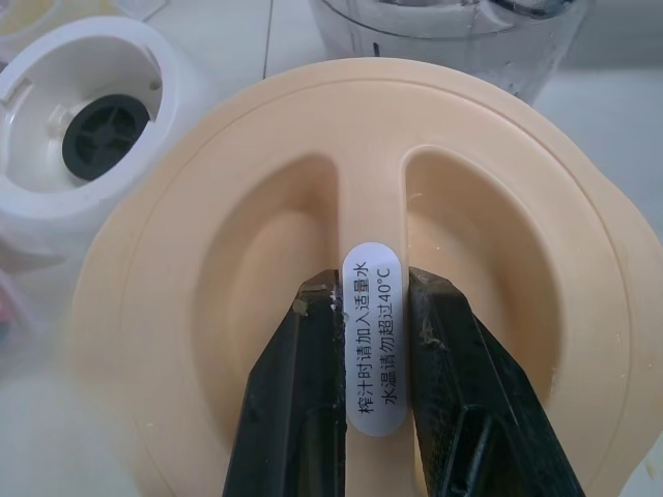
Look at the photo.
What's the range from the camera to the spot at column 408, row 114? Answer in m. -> Approximately 0.109 metres
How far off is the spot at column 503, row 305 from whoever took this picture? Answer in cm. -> Approximately 10.8 centimetres
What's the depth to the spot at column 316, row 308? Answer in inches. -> Approximately 3.1 inches
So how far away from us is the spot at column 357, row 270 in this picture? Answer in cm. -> Approximately 9.2 centimetres
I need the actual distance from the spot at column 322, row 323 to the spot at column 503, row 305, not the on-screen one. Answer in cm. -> Approximately 5.8 centimetres
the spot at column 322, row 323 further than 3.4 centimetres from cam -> Yes
